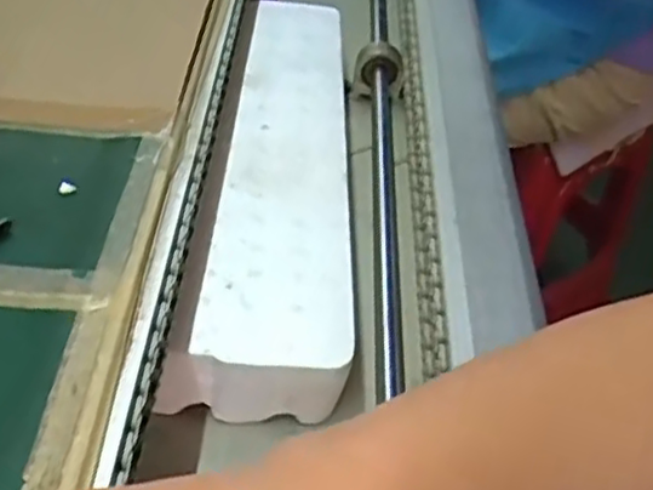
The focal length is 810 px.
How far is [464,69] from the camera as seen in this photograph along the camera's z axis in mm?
550

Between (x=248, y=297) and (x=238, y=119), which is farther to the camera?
(x=238, y=119)

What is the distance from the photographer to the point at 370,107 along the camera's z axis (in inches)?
28.50

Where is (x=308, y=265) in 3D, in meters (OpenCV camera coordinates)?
(-0.011, 0.012, 0.493)

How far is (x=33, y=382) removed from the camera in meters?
0.34

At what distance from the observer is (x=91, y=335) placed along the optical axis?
1.172 ft

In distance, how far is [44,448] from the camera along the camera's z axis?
1.025 ft

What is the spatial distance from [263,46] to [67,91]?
0.22 meters

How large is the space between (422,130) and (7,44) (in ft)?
1.02

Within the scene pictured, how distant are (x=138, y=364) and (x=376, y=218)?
276 millimetres

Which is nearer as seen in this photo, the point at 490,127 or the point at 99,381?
the point at 99,381

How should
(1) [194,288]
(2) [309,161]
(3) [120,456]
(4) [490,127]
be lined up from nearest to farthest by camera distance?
(3) [120,456] → (1) [194,288] → (4) [490,127] → (2) [309,161]

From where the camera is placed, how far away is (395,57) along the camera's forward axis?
731 mm

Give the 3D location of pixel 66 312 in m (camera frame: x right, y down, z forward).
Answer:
(-0.119, 0.031, 0.365)

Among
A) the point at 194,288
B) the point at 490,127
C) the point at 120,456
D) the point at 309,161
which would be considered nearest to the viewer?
the point at 120,456

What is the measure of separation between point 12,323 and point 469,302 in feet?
0.71

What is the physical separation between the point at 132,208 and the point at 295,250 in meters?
0.12

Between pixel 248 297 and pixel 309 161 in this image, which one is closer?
pixel 248 297

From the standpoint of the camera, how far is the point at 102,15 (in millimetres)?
582

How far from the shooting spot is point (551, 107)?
975 mm

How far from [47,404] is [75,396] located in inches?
0.45

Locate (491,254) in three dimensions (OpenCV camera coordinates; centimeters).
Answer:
(8.6, 0.5, 43.0)

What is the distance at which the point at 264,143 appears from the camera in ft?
1.94
